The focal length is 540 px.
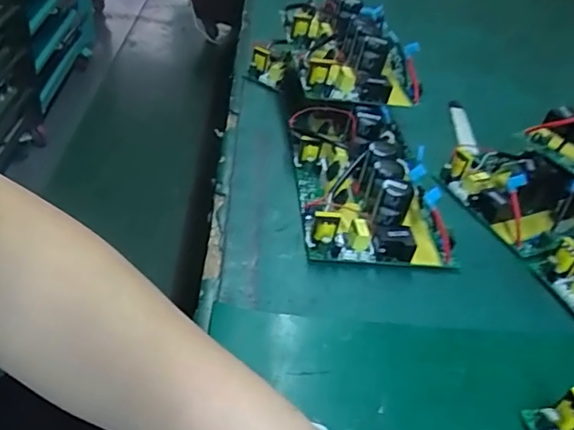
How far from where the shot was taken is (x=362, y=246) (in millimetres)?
479

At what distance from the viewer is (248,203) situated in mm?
526

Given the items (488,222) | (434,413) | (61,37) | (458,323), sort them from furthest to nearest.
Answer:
(61,37) > (488,222) > (458,323) > (434,413)

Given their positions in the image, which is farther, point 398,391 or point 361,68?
point 361,68

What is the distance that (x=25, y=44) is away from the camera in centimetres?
150.3

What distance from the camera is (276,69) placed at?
2.327 ft

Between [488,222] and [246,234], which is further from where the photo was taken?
[488,222]

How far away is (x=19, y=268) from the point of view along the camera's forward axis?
0.864 feet

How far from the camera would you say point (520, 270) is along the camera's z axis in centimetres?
51.4

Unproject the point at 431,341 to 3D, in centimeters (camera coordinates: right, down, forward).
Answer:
(11.2, 9.9, 42.4)

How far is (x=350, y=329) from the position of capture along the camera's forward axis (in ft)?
1.379

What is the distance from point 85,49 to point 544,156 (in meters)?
2.069

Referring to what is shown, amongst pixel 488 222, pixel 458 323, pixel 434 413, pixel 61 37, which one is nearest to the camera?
pixel 434 413

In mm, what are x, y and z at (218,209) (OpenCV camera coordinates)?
(-66, -5, 516)

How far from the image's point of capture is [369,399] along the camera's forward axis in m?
0.378

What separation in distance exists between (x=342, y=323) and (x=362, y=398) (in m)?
0.062

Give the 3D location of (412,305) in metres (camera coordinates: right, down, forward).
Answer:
(0.104, 0.075, 0.453)

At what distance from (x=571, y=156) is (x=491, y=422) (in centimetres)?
31.1

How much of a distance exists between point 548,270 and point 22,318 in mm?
435

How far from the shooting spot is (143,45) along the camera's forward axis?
244.3 centimetres

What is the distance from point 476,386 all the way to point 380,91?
0.327 metres

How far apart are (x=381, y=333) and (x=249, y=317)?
10.4 centimetres
